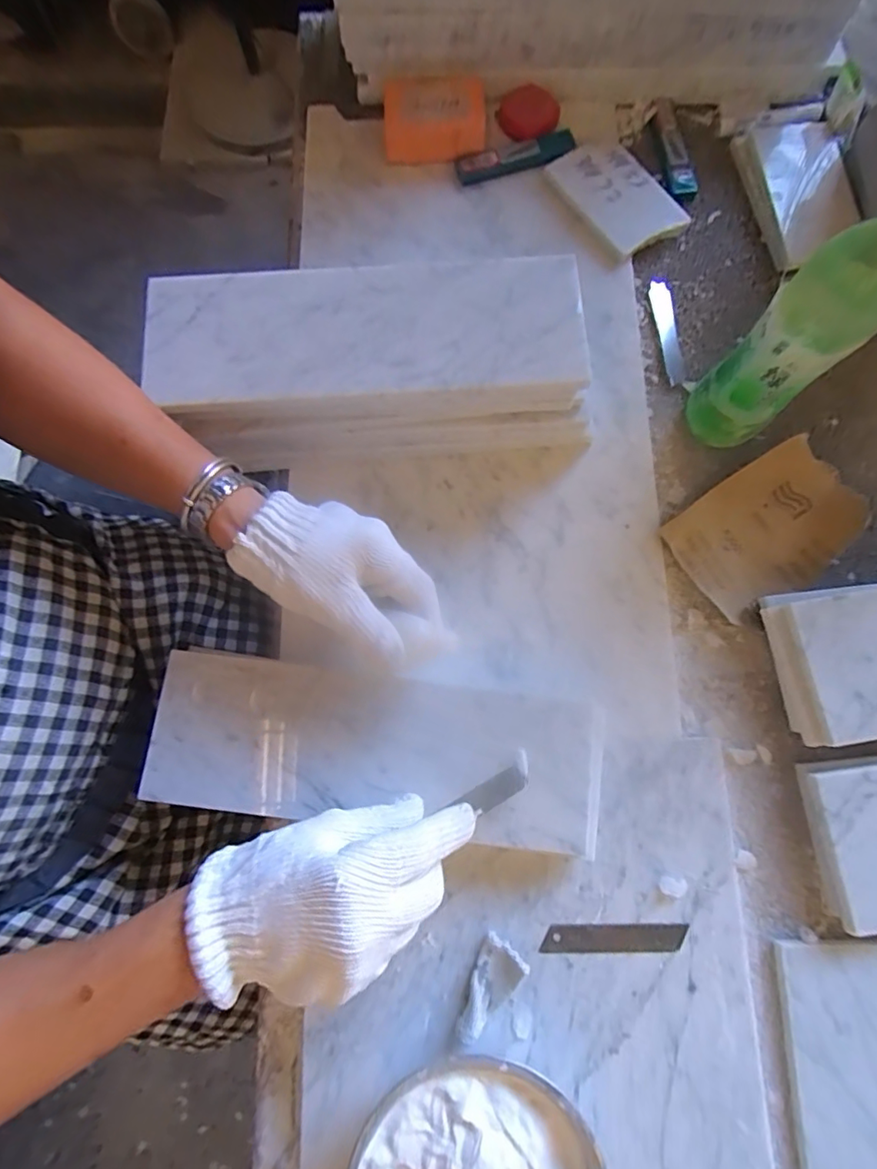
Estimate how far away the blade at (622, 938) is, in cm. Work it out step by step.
Edges: (543, 940), (684, 938)
Physical size ≈ 9.6 cm
Size in the image = √((684 − 543)² + (940 − 938)²) = 141 px
Focal length ≈ 520 px
Depth = focal length × physical size / size in the image = 520 × 9.6 / 141 = 35.4 cm
